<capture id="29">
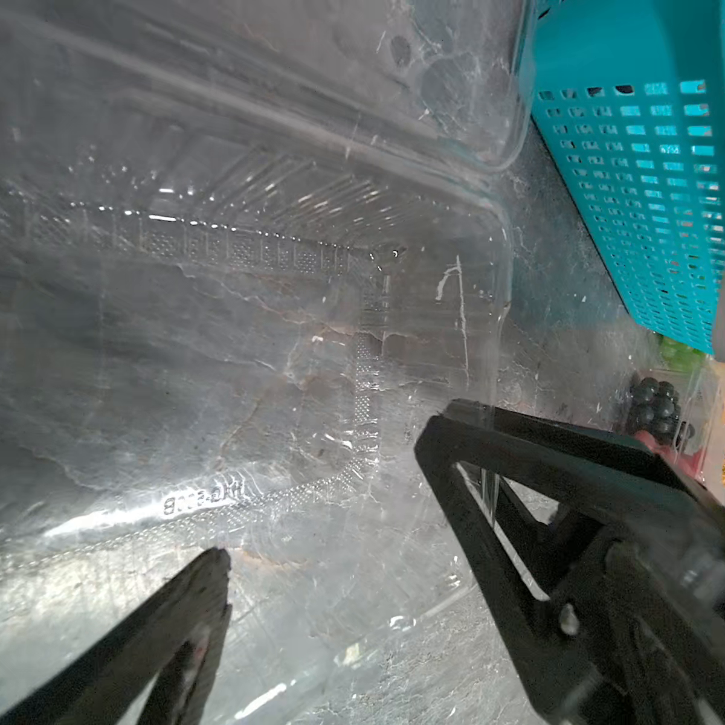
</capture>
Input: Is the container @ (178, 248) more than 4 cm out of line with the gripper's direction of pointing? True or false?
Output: true
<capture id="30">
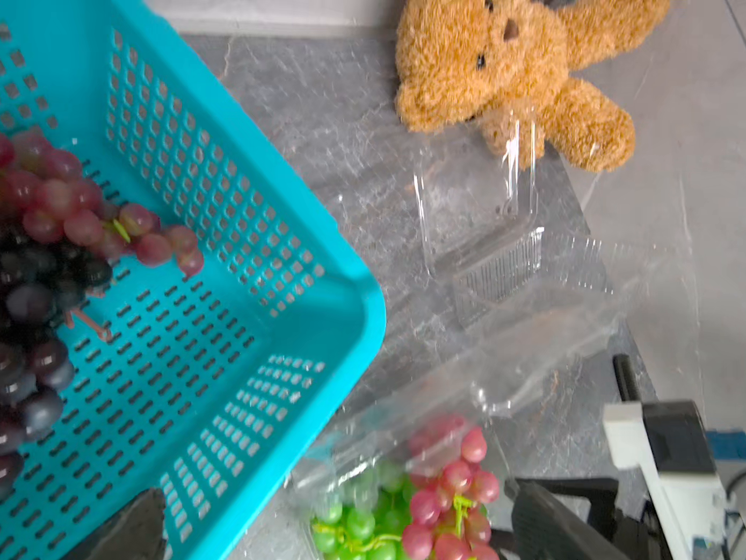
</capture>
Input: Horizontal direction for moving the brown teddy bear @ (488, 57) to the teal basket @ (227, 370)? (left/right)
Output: left
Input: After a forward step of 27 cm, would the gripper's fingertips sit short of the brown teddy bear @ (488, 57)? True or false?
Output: true
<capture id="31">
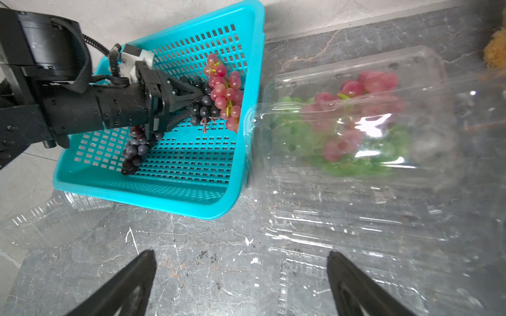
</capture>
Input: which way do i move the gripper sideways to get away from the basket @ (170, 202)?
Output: right
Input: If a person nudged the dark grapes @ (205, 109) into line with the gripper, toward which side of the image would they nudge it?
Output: right
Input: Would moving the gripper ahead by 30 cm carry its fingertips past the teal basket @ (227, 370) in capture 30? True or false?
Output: true
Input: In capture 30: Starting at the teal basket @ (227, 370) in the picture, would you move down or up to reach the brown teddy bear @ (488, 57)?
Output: up
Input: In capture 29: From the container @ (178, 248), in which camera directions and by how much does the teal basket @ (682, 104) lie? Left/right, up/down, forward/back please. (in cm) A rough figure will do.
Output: right 18 cm; up 6 cm; forward 4 cm
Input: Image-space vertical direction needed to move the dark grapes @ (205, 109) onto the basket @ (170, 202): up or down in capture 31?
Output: down
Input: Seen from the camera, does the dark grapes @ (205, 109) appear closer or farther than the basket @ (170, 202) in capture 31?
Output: farther
